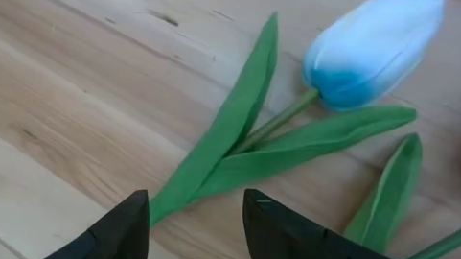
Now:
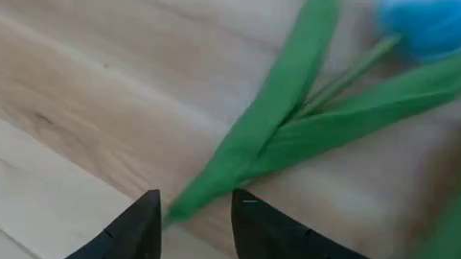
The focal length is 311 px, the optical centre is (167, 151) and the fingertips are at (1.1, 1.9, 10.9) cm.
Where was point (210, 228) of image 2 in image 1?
[169, 237]
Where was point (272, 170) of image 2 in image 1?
[217, 193]
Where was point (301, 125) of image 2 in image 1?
[239, 157]
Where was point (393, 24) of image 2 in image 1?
[312, 81]
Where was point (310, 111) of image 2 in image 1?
[248, 147]
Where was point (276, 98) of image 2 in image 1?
[221, 133]
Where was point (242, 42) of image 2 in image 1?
[200, 80]
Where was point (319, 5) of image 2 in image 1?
[262, 55]
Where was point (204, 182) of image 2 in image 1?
[164, 198]
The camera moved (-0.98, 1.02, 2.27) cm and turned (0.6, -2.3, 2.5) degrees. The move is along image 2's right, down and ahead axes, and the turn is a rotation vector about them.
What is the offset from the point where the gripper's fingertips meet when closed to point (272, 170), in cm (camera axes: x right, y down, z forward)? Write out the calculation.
In image 1: (217, 193)
Lens distortion: small
Corrected for the turn = (217, 193) rotated by (-0.6, 2.3, -2.5) degrees = (232, 194)
Parallax in x = 232 - 272 = -40 px
Pixels from centre = 232 - 167 = 65 px
Depth = (focal length * move right - pixels from centre * move ahead) / parallax = (311 * (-0.98) - 65 * 2.27) / (-40) = (-304.78 - 147.55) / (-40) = -452.33 / (-40) = 11.3 cm
Right of the camera = (x - centre x) * depth / focal length = (272 - 167) * 11.3 / 311 = 3.8 cm
Down from the camera = (y - centre y) * depth / focal length = (170 - 151) * 11.3 / 311 = 0.7 cm
Offset = (right, down, depth) - fingertips = (3.8, 0.7, 11.3) - (1.1, 1.9, 10.9) = (2.7, -1.2, 0.4) cm
Between the fingers? maybe
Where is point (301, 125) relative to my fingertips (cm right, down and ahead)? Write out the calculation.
In image 1: (239, 157)
Lens distortion: small
Corrected for the turn = (239, 157) rotated by (-0.6, 2.3, -2.5) degrees = (253, 157)
Parallax in x = 253 - 301 = -48 px
Pixels from centre = 253 - 167 = 86 px
Depth = (focal length * move right - pixels from centre * move ahead) / parallax = (311 * (-0.98) - 86 * 2.27) / (-48) = (-304.78 - 195.22) / (-48) = -500 / (-48) = 10.4 cm
Right of the camera = (x - centre x) * depth / focal length = (301 - 167) * 10.4 / 311 = 4.5 cm
Down from the camera = (y - centre y) * depth / focal length = (125 - 151) * 10.4 / 311 = -0.9 cm
Offset = (right, down, depth) - fingertips = (4.5, -0.9, 10.4) - (1.1, 1.9, 10.9) = (3.4, -2.8, -0.5) cm
Between the fingers? no
